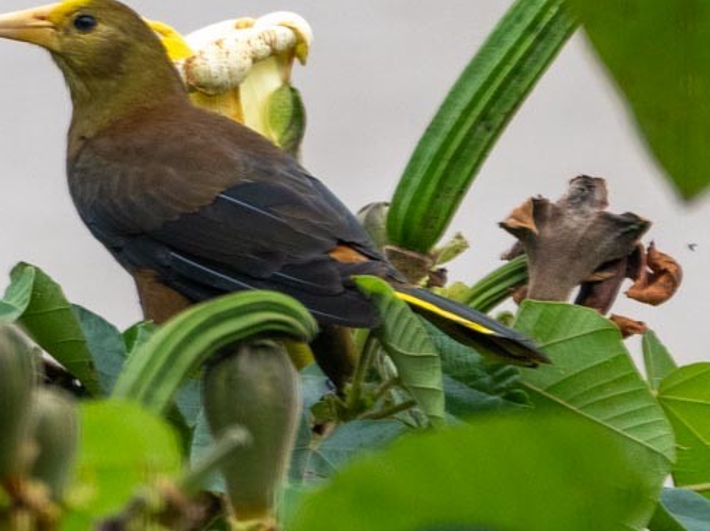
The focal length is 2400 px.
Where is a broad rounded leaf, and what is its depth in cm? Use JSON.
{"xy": [599, 385], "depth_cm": 157.0}
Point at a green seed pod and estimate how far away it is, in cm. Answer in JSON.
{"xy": [261, 413], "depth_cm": 108.8}
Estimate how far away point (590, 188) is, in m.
1.736
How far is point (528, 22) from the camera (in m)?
1.635
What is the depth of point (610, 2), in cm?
99.5
